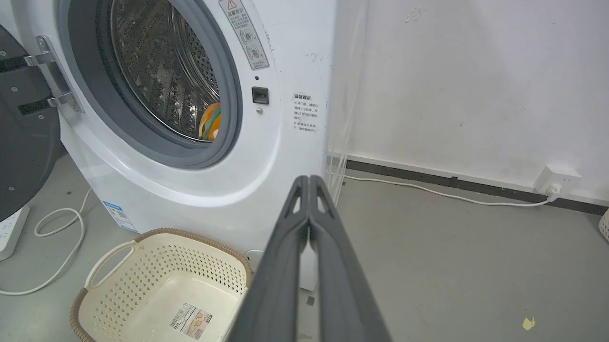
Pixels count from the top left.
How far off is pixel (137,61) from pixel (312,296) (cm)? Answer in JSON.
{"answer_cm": 66.9}
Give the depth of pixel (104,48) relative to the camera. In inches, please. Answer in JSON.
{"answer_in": 16.8}
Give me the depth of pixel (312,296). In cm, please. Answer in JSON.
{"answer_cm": 55.8}
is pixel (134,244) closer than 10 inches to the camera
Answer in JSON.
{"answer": false}
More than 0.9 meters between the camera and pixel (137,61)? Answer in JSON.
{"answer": false}
